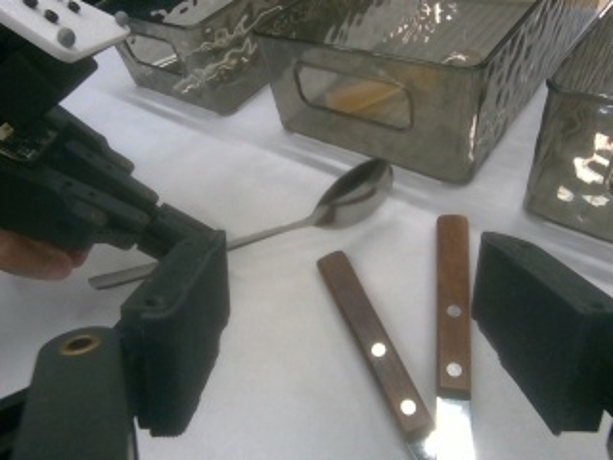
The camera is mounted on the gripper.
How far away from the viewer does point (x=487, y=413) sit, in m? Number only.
0.16
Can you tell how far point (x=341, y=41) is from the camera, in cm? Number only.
34
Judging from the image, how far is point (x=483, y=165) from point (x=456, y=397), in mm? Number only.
149
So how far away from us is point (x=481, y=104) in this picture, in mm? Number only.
208
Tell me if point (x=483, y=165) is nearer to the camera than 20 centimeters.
no
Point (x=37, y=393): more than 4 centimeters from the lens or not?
yes
